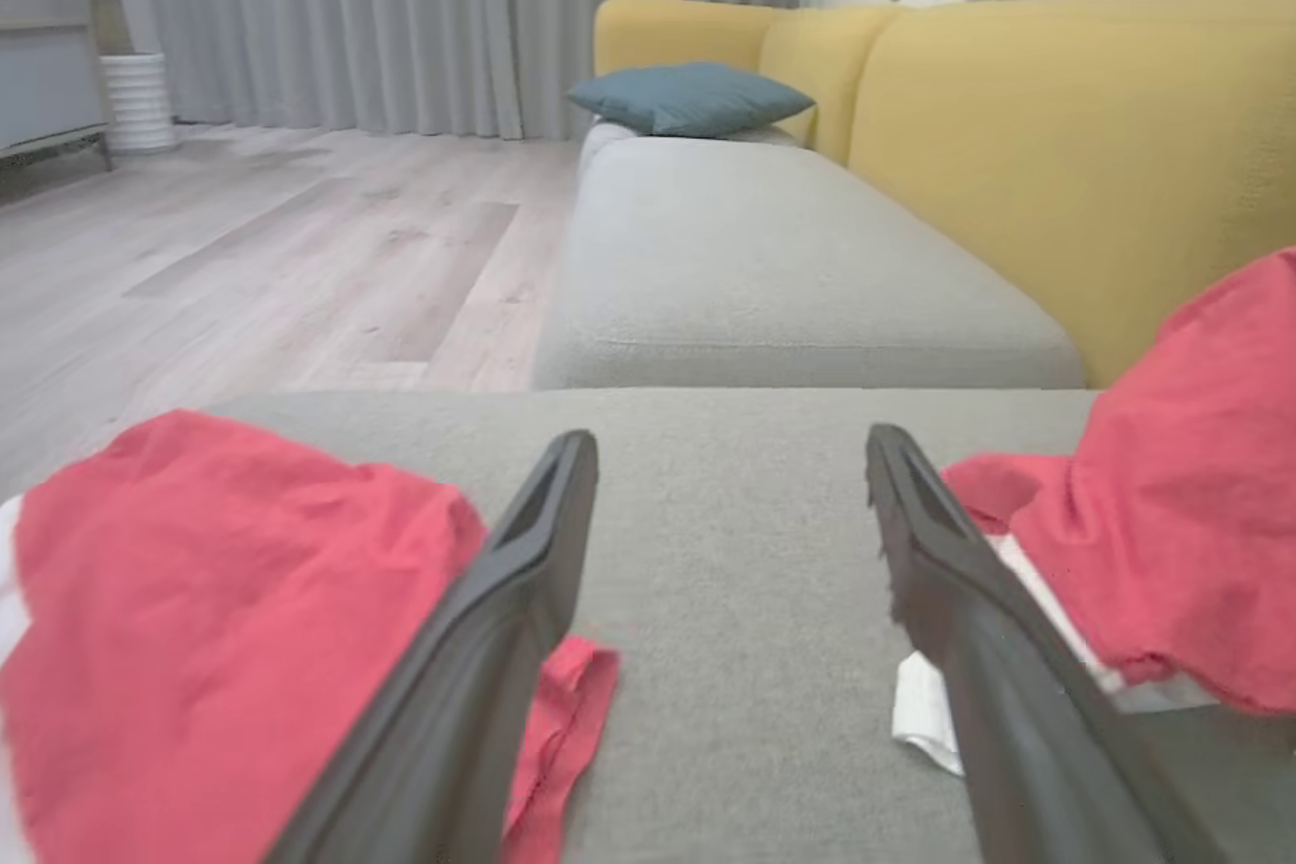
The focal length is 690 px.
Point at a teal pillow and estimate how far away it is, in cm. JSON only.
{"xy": [699, 98], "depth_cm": 163.3}
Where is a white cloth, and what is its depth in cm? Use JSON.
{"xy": [924, 707], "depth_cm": 23.9}
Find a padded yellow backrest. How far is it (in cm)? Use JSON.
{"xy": [1128, 140], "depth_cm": 71.3}
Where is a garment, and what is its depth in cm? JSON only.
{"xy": [195, 593], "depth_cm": 22.9}
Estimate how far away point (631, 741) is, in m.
0.230
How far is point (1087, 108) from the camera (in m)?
0.779
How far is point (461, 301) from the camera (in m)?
1.533
